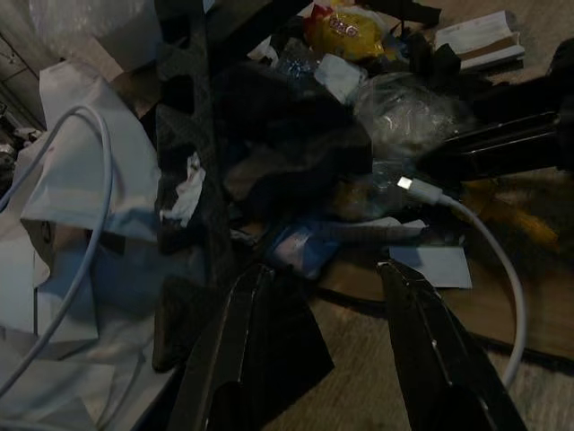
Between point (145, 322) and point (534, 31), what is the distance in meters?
0.42

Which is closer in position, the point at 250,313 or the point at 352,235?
the point at 250,313

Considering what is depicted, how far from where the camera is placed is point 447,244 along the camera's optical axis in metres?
0.20

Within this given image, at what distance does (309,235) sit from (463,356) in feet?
0.52

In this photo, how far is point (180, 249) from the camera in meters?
0.18

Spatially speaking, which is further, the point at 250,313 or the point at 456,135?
the point at 456,135

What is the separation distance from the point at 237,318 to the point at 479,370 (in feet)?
0.16

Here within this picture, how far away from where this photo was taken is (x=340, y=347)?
19.6 cm

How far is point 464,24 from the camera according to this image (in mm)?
395

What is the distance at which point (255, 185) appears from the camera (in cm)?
18.6

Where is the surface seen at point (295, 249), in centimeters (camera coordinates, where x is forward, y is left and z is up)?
(22.3, -0.2, -2.1)

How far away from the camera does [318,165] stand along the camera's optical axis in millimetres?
189

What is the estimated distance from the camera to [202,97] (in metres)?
0.21

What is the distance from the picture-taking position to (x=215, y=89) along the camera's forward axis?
20.9 cm

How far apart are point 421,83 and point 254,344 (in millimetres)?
205

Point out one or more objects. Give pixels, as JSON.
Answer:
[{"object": "white cable", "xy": [494, 243]}]

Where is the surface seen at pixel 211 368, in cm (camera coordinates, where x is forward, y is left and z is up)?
(6.9, 1.5, -2.9)

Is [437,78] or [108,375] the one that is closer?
[108,375]
